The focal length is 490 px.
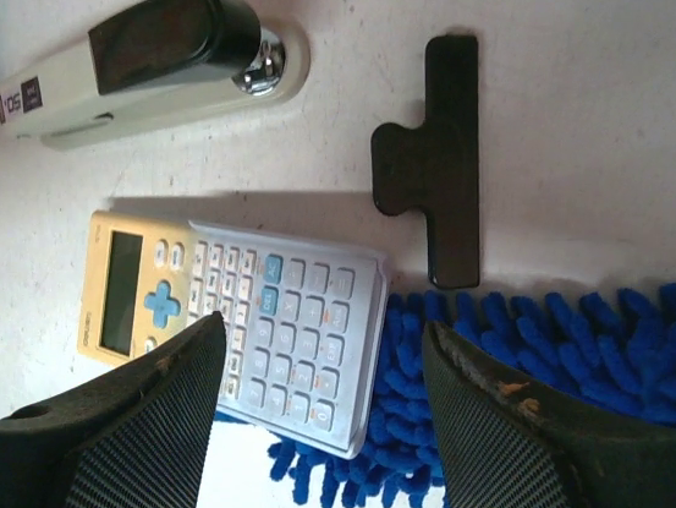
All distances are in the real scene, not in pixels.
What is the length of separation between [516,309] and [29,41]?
0.282 meters

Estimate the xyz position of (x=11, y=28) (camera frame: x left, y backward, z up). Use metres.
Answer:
(0.177, -0.262, 0.122)

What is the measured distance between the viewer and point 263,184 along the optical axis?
0.758 ft

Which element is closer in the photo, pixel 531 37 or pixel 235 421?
pixel 531 37

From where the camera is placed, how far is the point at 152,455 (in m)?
0.087

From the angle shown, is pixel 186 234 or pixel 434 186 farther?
pixel 186 234

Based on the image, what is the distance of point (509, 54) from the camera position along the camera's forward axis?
0.193m

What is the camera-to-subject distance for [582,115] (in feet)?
0.618

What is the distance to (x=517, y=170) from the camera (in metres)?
0.197

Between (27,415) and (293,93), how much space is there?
179 mm

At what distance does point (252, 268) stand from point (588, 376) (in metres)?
0.134

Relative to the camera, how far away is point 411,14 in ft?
0.662

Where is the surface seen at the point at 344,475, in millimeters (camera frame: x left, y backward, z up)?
(-2, -192, -89)

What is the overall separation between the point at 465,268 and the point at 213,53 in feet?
0.416

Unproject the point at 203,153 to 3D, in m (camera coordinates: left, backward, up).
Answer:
(0.066, -0.238, 0.049)

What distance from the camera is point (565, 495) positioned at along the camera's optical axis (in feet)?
0.199

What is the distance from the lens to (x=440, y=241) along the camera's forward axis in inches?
7.89

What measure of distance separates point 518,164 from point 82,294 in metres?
0.220

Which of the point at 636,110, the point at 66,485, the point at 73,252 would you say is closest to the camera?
the point at 66,485

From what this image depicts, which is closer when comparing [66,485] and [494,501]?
[66,485]

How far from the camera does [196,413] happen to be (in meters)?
0.114

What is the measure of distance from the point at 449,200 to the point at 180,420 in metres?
0.136

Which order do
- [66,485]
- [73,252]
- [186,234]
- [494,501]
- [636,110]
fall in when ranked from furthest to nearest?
[73,252], [186,234], [636,110], [494,501], [66,485]
